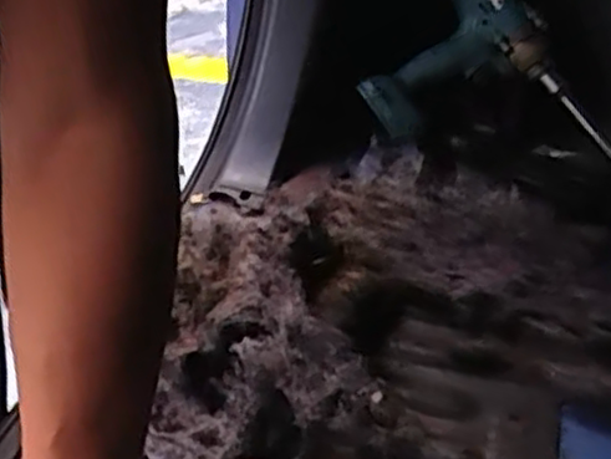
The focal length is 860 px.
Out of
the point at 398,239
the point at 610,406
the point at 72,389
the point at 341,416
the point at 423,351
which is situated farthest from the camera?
the point at 398,239

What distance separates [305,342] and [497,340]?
21.7 cm

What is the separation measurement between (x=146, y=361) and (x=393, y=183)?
0.50 m

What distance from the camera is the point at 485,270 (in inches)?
30.95

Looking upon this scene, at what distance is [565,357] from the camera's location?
67.6 cm

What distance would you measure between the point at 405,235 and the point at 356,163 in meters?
0.14

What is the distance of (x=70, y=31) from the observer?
13.03 inches

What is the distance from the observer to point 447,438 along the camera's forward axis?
0.61 meters

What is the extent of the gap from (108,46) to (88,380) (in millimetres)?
166

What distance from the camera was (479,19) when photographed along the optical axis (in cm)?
89.0

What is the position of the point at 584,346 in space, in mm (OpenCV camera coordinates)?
(231, 97, 690)

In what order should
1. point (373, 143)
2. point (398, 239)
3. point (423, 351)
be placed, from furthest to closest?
point (373, 143) → point (398, 239) → point (423, 351)

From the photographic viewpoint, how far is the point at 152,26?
13.84 inches

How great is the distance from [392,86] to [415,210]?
15.5cm

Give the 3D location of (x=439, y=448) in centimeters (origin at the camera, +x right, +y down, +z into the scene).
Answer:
(9.6, 15.7, 59.9)

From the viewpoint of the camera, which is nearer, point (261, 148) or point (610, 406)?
point (610, 406)

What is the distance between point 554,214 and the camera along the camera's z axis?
33.53 inches

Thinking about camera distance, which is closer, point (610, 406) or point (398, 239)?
point (610, 406)

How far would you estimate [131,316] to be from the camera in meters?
0.42

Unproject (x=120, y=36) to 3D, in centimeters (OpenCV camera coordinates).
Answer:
(-7.1, -7.4, 34.0)

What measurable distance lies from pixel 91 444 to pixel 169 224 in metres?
0.12

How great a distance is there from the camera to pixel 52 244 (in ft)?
1.30

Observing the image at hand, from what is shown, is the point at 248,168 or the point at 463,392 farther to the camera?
the point at 248,168
